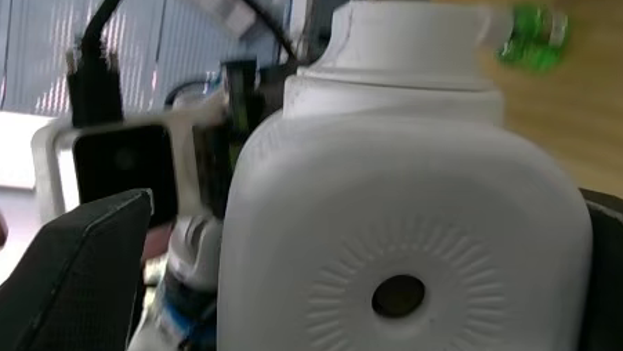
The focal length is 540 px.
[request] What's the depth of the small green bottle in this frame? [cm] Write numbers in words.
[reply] thirty-three centimetres
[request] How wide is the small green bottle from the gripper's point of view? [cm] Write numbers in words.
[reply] three centimetres
